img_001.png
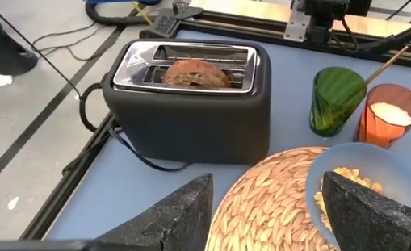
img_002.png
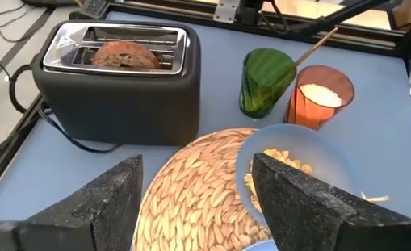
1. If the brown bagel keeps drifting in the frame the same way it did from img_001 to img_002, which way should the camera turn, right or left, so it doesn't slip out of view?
Left
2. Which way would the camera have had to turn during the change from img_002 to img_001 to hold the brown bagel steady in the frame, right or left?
Right
